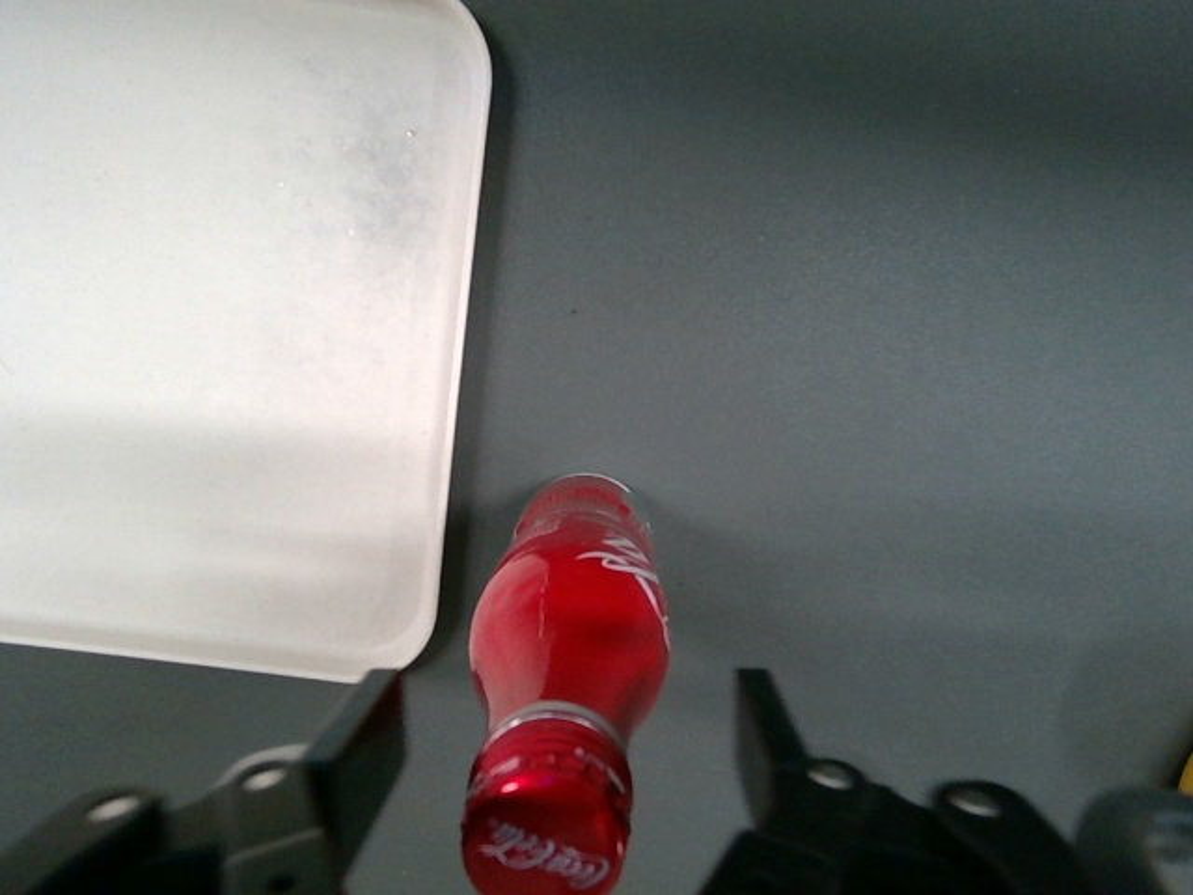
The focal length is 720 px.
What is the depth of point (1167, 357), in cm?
28.7
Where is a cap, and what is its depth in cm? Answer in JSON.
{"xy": [545, 830], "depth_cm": 11.0}
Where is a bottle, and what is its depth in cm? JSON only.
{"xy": [569, 651], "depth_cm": 15.0}
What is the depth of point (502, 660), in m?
0.155
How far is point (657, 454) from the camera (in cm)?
28.7
